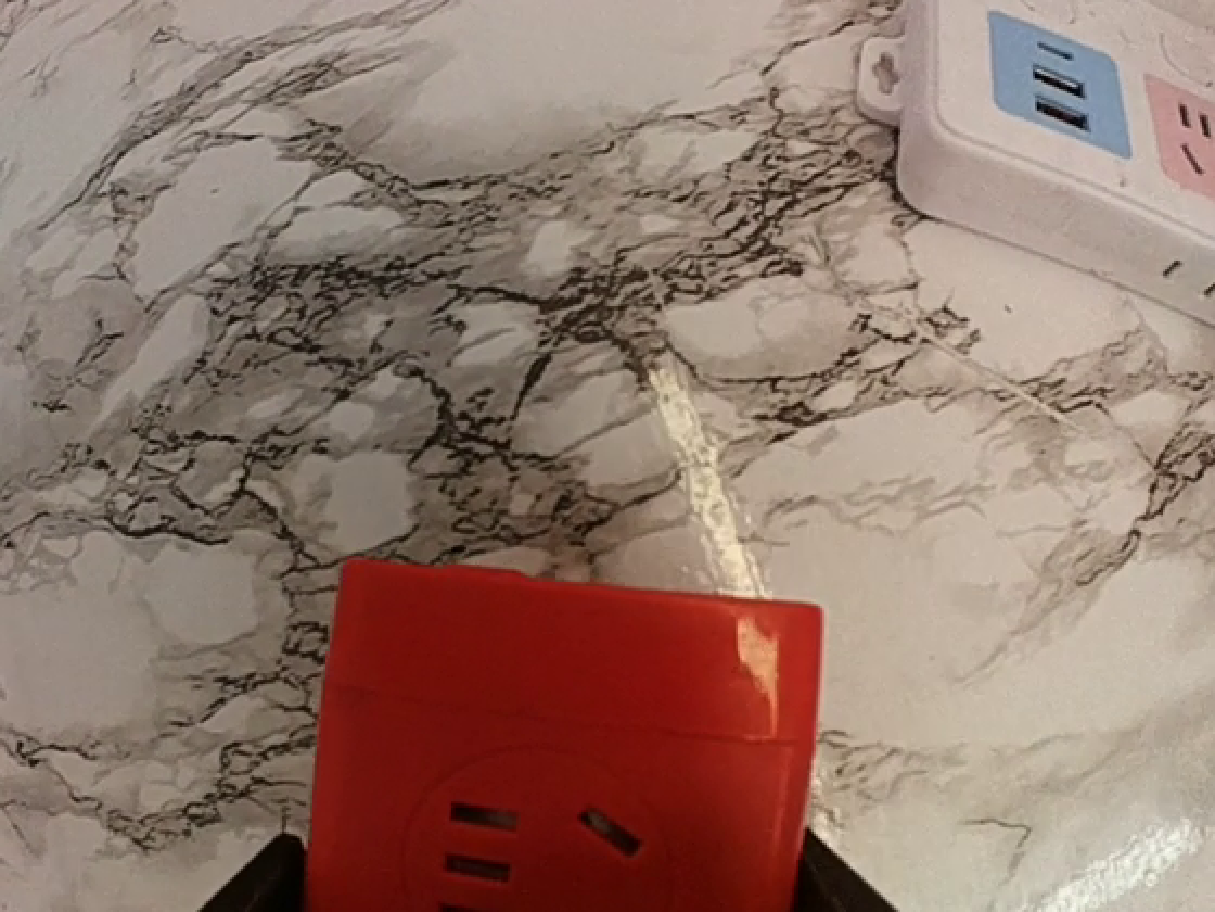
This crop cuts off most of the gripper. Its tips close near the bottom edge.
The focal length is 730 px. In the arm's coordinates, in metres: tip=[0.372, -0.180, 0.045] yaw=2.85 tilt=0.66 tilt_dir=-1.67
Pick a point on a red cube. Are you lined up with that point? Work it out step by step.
Red cube: pixel (565, 804)
Where the gripper would land if lowered vertically: (541, 874)
Error right in the image ≈ 0.006 m
Error up in the image ≈ 0.015 m
Image right, in the arm's axes = (cos(yaw), sin(yaw)) = (cos(2.85), sin(2.85)) = (-0.958, 0.287)
Image up, in the arm's axes = (-sin(yaw), cos(yaw)) = (-0.287, -0.958)
Move = error right × image right + error up × image up = 0.006 × (-0.958, 0.287) + 0.015 × (-0.287, -0.958) = (-0.010, -0.013) m
Target = tip + move = (0.372, -0.180) + (-0.010, -0.013) = (0.362, -0.193) m
Length of the move = √((-0.010)² + (-0.013)²) = 0.016 m
Lined up (within 0.02 m)? 0.016 < 0.02, so yes
